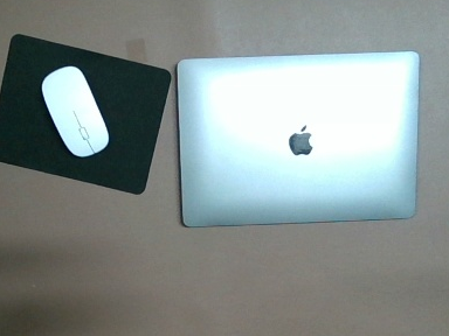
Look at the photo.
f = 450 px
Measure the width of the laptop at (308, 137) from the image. 21 cm
